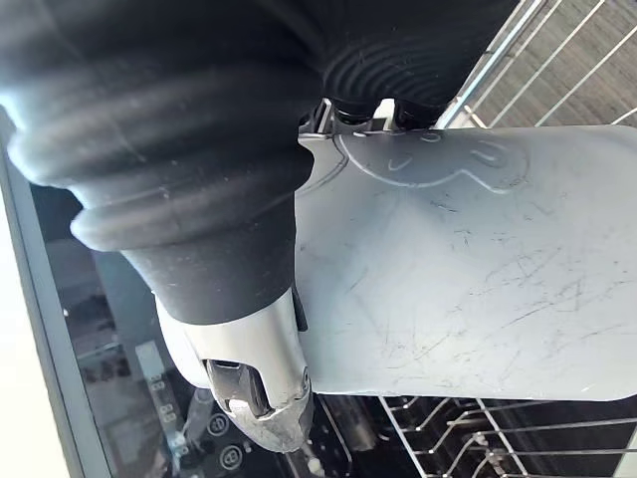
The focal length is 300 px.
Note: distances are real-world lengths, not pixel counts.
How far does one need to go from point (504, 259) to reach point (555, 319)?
0.067 ft

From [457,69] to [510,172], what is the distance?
3.1cm

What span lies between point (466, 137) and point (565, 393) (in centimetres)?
7.6

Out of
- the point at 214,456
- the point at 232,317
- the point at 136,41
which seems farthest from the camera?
the point at 214,456

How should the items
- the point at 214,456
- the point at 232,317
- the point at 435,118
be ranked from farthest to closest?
1. the point at 214,456
2. the point at 435,118
3. the point at 232,317

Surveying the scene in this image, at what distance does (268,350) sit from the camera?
2.65 inches

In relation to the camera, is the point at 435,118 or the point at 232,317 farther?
the point at 435,118

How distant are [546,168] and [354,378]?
0.079 m

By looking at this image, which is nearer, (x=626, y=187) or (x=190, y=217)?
(x=190, y=217)

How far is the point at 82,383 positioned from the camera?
189mm

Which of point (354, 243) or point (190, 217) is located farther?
point (354, 243)

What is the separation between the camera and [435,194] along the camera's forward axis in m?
0.083

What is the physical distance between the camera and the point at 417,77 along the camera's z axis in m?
0.075

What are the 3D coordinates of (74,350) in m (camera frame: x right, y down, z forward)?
(-0.159, 0.066, 0.201)

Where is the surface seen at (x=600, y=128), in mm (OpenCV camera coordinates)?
(87, -37, 88)

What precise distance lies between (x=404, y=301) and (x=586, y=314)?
47 millimetres

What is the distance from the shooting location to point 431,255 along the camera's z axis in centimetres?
8.0

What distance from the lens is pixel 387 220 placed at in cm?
8.3

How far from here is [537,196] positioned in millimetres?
81

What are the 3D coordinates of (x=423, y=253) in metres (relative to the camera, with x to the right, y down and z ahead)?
(0.030, 0.001, 0.080)

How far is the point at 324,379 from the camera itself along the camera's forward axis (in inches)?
3.26

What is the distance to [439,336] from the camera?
0.080 metres

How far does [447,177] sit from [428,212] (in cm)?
1.2
